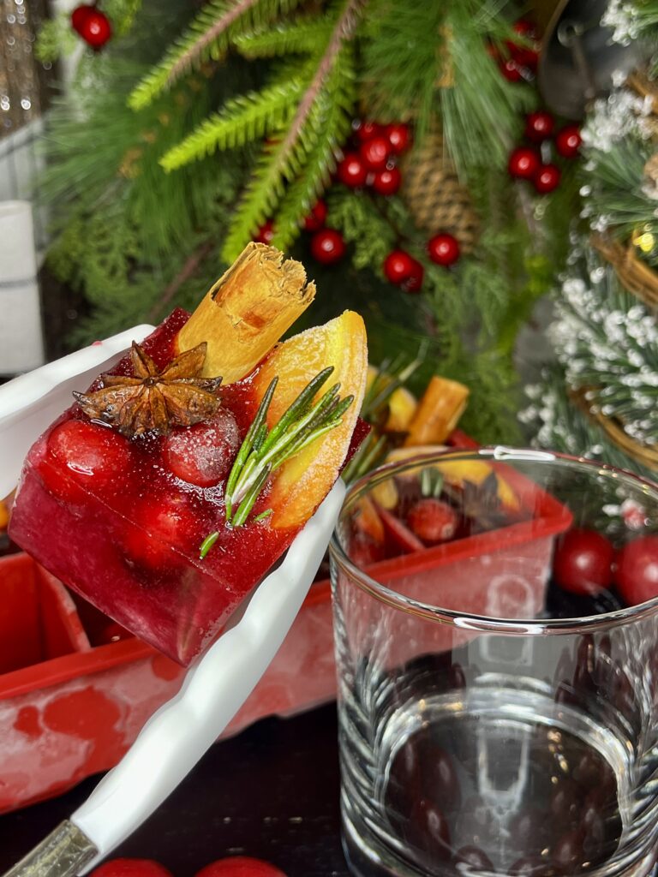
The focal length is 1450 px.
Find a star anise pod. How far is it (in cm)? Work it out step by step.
Location: (153, 395)
Endpoints: (81, 407), (220, 380)
Span in pixels = √((220 - 81)² + (407 - 380)²) = 142 px
Real span ≈ 2.7 cm
Depth = focal length × real span / span in pixels = 1450 × 2.7 / 142 = 27.6 cm
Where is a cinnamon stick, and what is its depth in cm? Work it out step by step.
Location: (248, 312)
Endpoints: (204, 374), (291, 259)
Span in pixels = √((291 - 204)² + (374 - 259)²) = 144 px
Real span ≈ 2.9 cm
Depth = focal length × real span / span in pixels = 1450 × 2.9 / 144 = 29.2 cm
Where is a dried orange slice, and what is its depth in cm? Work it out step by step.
Location: (292, 380)
Endpoints: (292, 526), (332, 319)
Span in pixels = √((332 - 292)² + (526 - 319)²) = 211 px
Real span ≈ 4.2 cm
Depth = focal length × real span / span in pixels = 1450 × 4.2 / 211 = 28.9 cm
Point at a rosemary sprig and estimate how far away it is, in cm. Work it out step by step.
Location: (277, 446)
Endpoints: (199, 555), (332, 367)
Span in pixels = √((332 - 199)² + (555 - 367)²) = 230 px
Real span ≈ 4.4 cm
Depth = focal length × real span / span in pixels = 1450 × 4.4 / 230 = 27.7 cm
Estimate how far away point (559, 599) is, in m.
0.368
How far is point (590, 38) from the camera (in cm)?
40.3
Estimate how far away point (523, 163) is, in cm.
41.8
